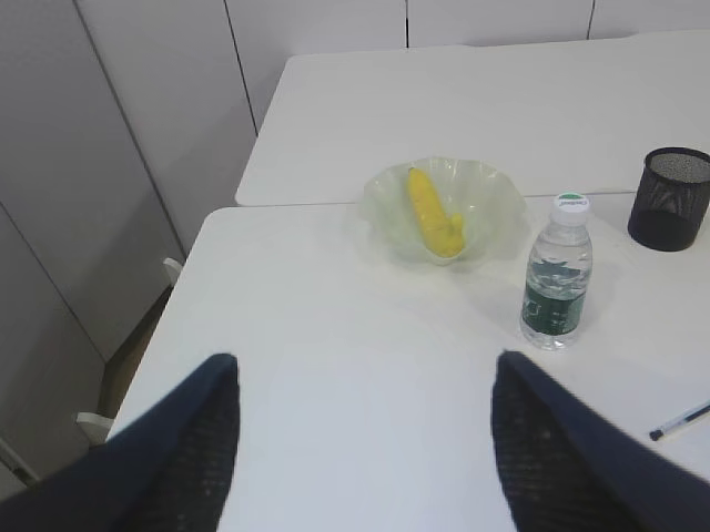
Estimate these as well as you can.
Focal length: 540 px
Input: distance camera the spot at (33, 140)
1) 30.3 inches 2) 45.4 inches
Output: 2)
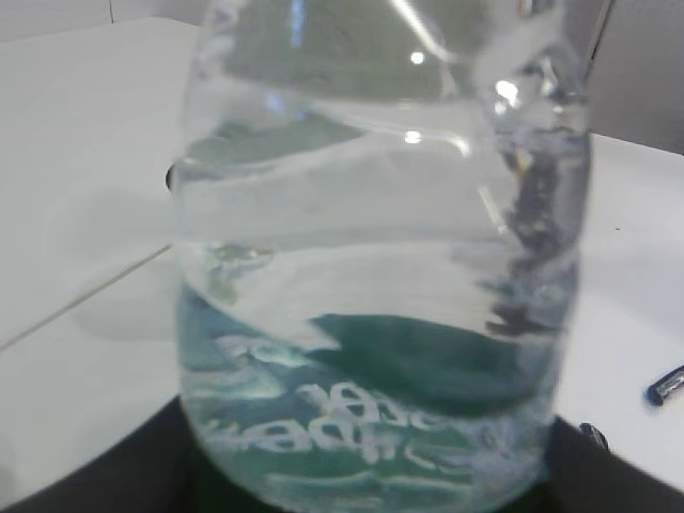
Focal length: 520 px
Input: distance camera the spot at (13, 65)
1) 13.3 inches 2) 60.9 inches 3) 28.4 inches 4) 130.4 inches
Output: 3)
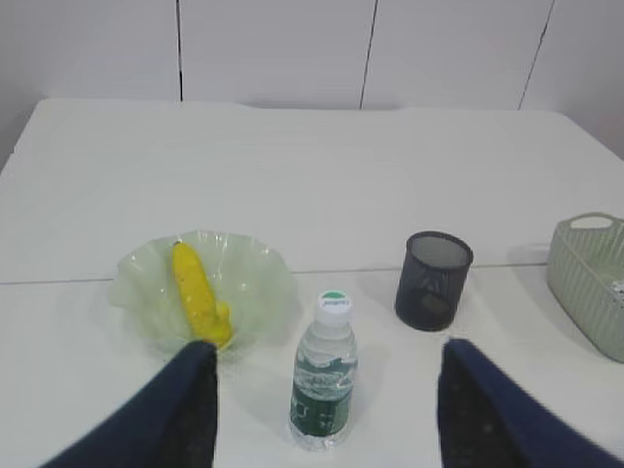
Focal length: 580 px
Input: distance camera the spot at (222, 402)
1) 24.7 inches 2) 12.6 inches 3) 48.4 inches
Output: 1)
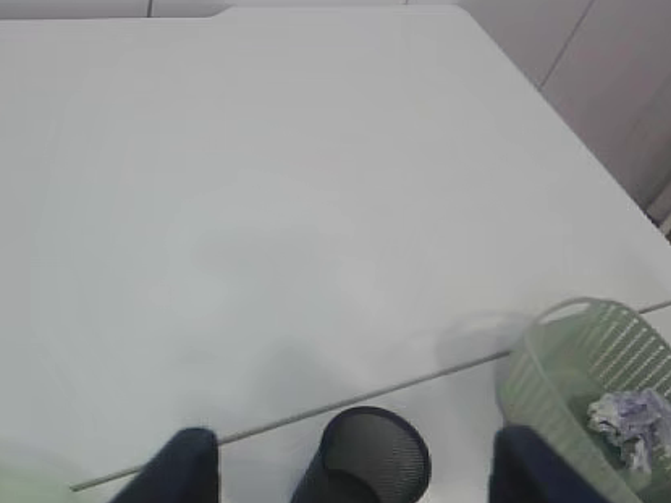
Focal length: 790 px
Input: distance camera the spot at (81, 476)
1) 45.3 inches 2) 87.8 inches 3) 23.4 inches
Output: 3)
